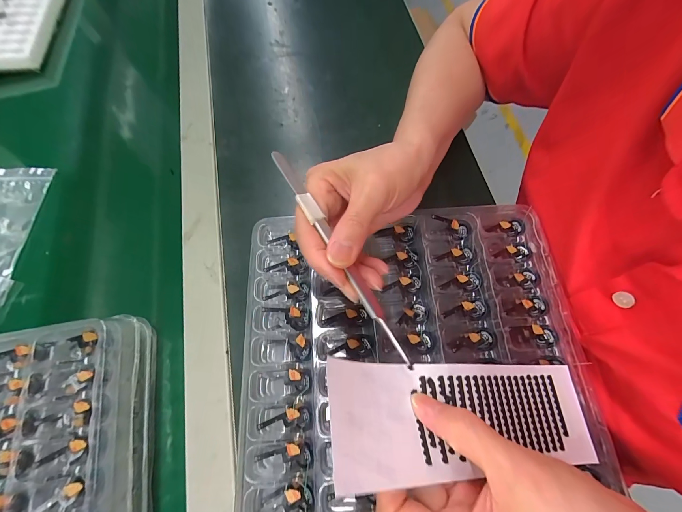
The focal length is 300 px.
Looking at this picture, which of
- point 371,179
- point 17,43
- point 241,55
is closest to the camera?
point 371,179

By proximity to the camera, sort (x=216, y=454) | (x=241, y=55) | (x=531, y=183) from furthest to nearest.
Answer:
(x=241, y=55) > (x=531, y=183) > (x=216, y=454)

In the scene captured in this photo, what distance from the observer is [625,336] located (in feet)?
0.693

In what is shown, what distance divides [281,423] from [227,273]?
0.146m

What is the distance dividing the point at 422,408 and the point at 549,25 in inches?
11.39

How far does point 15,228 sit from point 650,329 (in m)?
0.591

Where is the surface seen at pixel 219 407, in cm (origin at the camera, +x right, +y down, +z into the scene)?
(-10.6, 13.1, 26.5)

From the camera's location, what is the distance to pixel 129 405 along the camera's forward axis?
237 millimetres

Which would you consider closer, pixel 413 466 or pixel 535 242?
pixel 413 466

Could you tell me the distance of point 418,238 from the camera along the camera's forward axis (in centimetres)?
27.3

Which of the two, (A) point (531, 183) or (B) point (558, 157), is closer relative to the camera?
(B) point (558, 157)

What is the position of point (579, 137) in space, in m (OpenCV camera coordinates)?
(0.183, -0.091, 0.234)

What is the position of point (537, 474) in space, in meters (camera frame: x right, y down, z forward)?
(0.091, 0.101, 0.141)

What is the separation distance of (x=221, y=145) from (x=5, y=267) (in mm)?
262

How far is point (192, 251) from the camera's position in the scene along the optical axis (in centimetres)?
32.0

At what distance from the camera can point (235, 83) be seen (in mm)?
397

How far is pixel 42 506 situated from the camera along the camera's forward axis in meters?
0.198

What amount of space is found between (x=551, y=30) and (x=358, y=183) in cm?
19.3

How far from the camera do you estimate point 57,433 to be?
0.691 ft

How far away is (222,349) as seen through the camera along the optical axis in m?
0.284

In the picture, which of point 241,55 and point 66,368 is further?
point 241,55

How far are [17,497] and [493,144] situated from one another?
30.47 inches

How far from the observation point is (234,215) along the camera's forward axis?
1.083ft
